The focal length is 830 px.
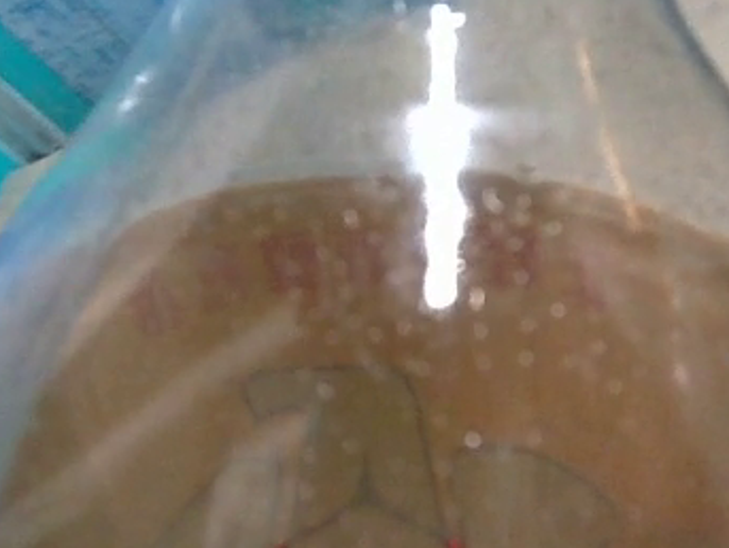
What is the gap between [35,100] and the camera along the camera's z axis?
0.821 m

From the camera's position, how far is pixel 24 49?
2.530 feet

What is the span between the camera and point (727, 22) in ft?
1.421

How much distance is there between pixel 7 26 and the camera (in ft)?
2.471
